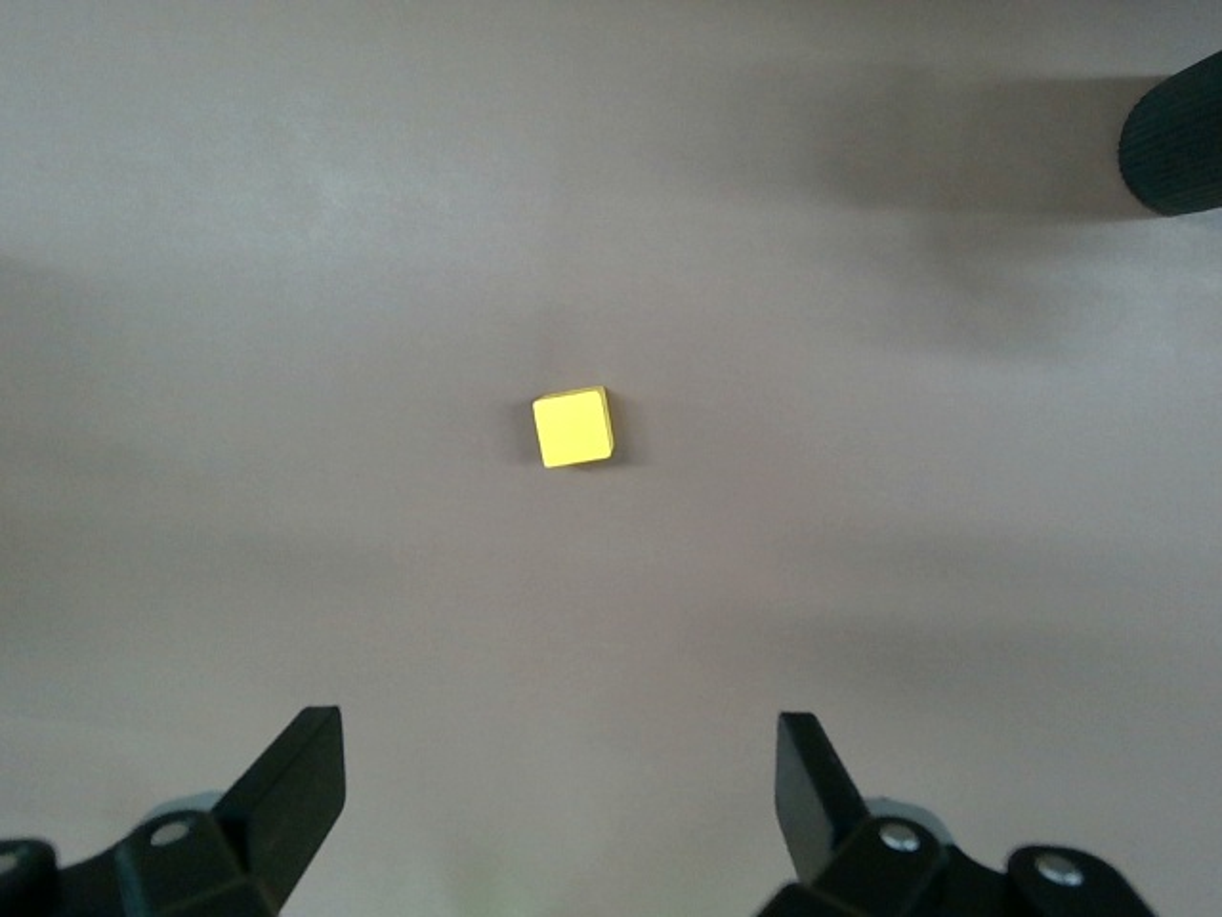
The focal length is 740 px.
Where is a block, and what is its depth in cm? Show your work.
Location: (573, 428)
Opposite edges: (537, 434), (611, 422)
Apparent span = √((611 - 537)² + (434 - 422)²) = 75 px
Real span ≈ 5.4 cm
Distance = focal length × real span / apparent span = 740 × 5.4 / 75 = 53.3 cm
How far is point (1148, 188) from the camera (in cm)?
50.8
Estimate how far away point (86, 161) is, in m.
0.565
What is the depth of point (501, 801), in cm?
64.0
